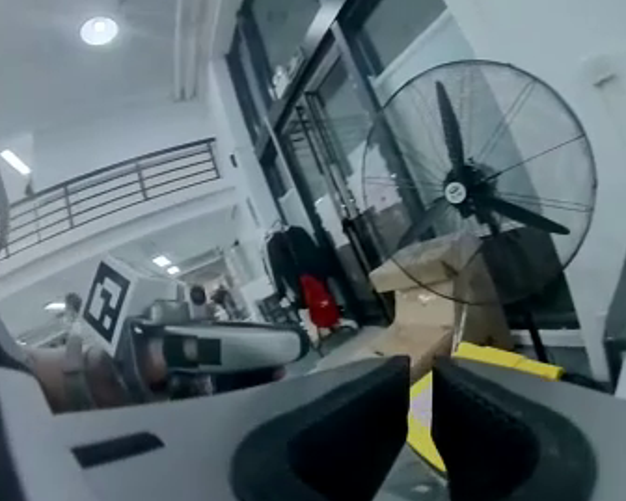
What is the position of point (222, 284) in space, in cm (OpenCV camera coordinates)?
(-133.7, 49.3, 437.0)

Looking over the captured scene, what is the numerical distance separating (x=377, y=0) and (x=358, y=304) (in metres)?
2.87

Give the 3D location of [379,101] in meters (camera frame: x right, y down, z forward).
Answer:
(0.401, -1.029, 1.754)

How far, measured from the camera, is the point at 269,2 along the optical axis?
2761 mm

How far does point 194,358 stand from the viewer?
0.20 meters

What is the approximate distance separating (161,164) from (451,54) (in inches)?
171.65

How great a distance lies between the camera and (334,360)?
108.82 inches

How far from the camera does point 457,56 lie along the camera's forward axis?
1141 mm

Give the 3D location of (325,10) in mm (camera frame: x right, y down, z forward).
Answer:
(-49, -1770, 1738)

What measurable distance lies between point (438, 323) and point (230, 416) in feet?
4.41

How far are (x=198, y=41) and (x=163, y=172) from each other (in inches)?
78.02

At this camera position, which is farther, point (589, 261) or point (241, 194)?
point (241, 194)

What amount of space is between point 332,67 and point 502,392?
2523mm

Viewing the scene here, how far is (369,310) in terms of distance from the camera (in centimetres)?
299.9

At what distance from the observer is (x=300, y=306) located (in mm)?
3197

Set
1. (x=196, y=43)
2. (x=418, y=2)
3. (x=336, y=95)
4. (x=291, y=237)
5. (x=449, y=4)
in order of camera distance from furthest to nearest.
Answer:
1. (x=196, y=43)
2. (x=291, y=237)
3. (x=336, y=95)
4. (x=418, y=2)
5. (x=449, y=4)

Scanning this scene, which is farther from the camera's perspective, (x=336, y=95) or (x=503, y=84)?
(x=336, y=95)

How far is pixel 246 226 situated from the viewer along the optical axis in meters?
4.41

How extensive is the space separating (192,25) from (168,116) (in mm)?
1532

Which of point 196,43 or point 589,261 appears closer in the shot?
point 589,261

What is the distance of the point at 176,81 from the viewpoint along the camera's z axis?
434.3 cm

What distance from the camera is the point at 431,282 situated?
4.079ft

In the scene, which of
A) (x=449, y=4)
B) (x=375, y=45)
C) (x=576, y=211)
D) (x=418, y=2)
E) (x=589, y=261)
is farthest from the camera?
(x=375, y=45)
